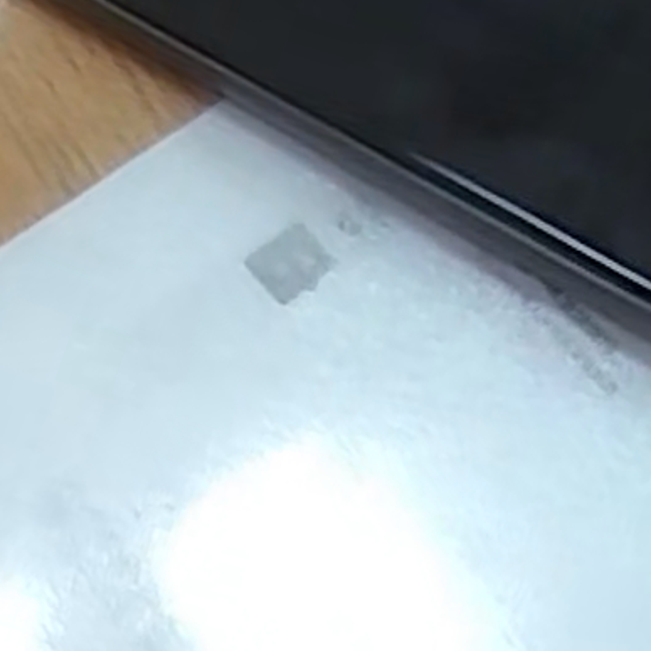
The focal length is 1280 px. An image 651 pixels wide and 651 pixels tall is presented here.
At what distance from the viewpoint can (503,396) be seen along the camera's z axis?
0.22m

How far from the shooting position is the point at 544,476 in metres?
0.22

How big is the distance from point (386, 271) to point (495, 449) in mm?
37

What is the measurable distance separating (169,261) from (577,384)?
76mm

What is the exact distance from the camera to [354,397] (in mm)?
223

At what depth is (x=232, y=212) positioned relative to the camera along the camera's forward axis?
235 mm

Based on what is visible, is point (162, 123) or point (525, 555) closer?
point (525, 555)

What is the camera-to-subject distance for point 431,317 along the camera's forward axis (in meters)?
0.23

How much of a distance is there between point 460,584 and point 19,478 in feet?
0.26

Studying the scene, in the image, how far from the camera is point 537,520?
0.22 m

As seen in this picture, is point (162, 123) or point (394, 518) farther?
point (162, 123)

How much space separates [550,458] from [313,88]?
80 mm

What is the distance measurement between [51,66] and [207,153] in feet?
0.12

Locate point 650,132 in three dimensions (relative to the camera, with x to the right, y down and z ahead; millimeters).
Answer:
(57, -34, 228)

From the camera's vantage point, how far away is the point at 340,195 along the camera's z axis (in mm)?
234

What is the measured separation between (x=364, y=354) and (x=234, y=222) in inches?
1.35

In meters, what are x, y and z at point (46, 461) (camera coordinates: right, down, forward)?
(-0.048, 0.023, 0.218)

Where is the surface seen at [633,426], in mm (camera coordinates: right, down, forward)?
(53, 17, 221)

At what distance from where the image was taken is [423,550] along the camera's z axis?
8.69 inches

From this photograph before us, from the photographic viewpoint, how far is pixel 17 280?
232 mm
